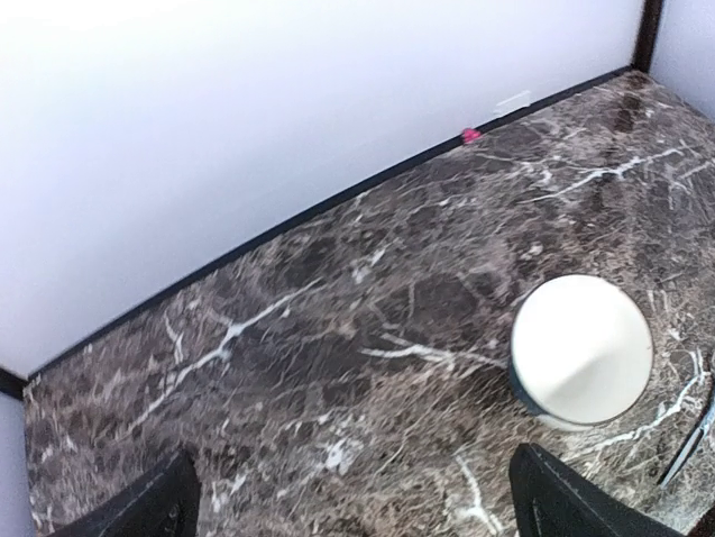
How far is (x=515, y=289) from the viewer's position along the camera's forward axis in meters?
0.334

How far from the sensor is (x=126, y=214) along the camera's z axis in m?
0.342

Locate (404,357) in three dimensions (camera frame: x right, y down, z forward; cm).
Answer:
(4.0, 7.6, 32.2)

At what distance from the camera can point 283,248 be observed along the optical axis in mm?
415

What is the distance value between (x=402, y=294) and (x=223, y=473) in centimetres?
23.1

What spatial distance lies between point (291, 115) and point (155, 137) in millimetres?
134

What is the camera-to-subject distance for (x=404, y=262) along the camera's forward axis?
1.229 ft

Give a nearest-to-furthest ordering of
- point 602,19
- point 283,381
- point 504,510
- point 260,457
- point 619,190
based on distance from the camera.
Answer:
point 504,510 → point 260,457 → point 283,381 → point 619,190 → point 602,19

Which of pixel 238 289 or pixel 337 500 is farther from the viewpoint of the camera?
pixel 238 289

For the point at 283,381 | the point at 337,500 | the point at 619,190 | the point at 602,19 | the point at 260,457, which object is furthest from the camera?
the point at 602,19

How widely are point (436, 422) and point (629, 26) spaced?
0.706 metres

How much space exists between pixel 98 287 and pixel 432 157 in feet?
1.442

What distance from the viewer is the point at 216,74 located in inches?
11.51

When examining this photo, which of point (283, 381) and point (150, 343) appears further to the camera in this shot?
point (150, 343)

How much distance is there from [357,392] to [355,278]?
0.373 feet

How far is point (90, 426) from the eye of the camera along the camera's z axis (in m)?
0.337

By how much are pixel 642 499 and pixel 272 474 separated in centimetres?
30.7

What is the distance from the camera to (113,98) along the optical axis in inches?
10.15

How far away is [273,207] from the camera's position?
0.434m

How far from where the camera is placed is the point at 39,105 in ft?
0.727

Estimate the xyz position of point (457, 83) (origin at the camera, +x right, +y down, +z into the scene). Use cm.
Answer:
(12.2, -22.4, 42.2)

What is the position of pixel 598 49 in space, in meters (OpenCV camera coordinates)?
(0.399, -0.358, 0.478)

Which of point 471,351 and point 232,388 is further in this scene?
point 232,388
